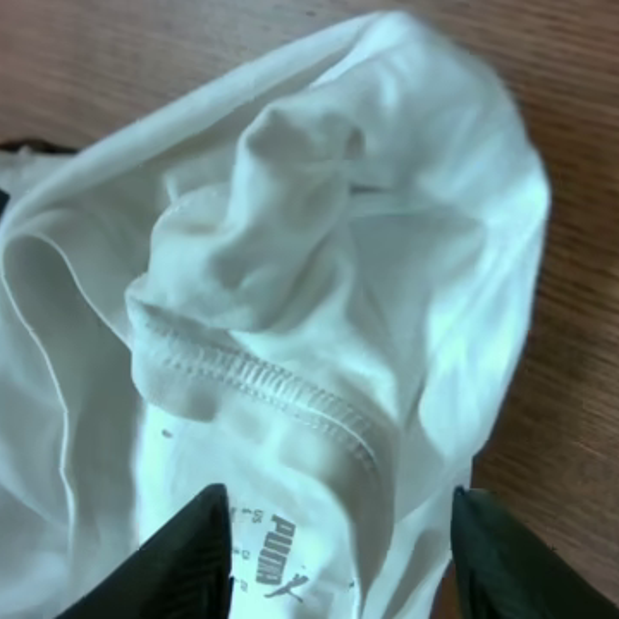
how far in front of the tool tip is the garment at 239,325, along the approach around 34 mm
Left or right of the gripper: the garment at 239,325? left
